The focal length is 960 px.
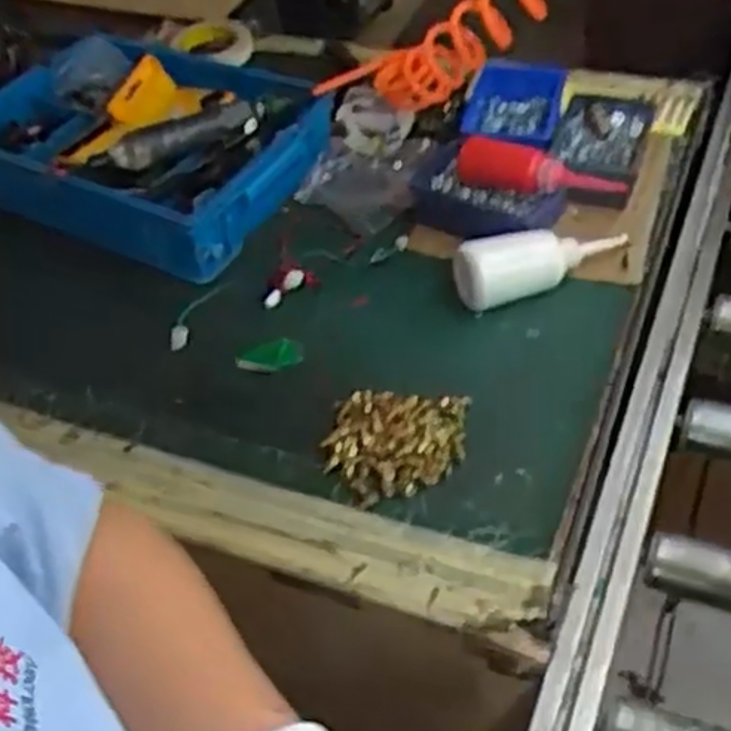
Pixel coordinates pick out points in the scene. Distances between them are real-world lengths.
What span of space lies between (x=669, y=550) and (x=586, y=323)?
0.758ft

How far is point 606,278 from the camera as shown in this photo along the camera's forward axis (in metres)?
0.940

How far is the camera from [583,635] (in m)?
0.703

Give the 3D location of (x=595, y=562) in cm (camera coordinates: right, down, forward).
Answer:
(17.6, 15.1, 73.7)

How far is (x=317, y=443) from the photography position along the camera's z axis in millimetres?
819

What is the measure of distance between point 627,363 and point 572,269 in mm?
129

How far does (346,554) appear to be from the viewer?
0.734 metres

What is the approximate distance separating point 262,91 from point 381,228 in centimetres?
22.8

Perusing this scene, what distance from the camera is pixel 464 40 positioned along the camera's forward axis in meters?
1.036

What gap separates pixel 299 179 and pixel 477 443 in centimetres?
42.7

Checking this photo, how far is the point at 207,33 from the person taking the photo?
1399 millimetres

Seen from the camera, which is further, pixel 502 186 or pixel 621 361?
pixel 502 186

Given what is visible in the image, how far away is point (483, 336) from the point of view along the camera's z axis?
36.17 inches

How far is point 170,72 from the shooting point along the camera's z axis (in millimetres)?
1169

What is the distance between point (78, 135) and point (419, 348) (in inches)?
20.14

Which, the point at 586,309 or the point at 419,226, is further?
the point at 419,226

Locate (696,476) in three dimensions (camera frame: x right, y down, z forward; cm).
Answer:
(46.9, 15.7, 136.9)

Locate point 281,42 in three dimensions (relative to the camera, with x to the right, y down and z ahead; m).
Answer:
(-0.119, -0.460, 1.364)

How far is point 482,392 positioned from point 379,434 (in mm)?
114

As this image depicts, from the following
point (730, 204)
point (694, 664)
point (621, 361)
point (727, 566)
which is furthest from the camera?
point (694, 664)

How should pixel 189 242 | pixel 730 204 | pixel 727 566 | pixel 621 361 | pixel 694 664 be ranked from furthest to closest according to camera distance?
pixel 694 664 > pixel 730 204 > pixel 189 242 > pixel 621 361 > pixel 727 566

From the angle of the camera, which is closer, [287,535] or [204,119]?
[287,535]

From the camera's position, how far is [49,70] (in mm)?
1203
